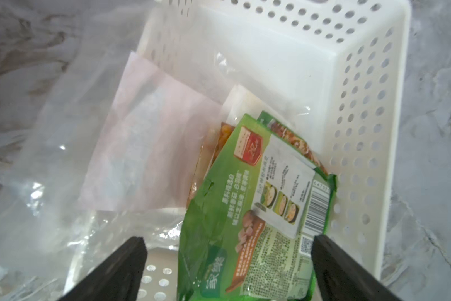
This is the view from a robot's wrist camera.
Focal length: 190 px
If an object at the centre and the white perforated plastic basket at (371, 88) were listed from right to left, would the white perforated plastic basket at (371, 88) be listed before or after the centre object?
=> before
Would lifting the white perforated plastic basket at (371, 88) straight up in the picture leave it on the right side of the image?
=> yes
